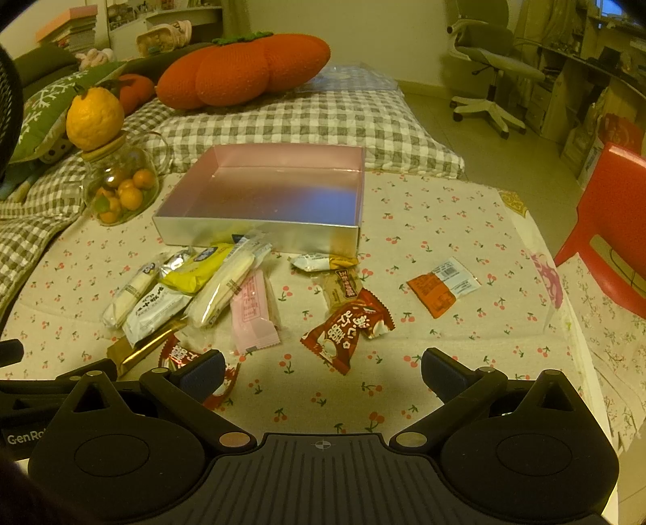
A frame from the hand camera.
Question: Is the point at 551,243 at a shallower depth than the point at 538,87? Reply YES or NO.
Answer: YES

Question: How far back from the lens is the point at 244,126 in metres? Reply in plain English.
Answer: The camera is separated from the point at 244,126 by 0.46 m.

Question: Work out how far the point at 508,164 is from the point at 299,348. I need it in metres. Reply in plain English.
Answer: In the real scene, the point at 508,164 and the point at 299,348 are separated by 1.53 m, point to point.

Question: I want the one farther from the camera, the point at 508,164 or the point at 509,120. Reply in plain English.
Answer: Of the point at 508,164 and the point at 509,120, the more remote from the camera is the point at 509,120.

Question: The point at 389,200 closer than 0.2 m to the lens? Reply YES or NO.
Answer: NO

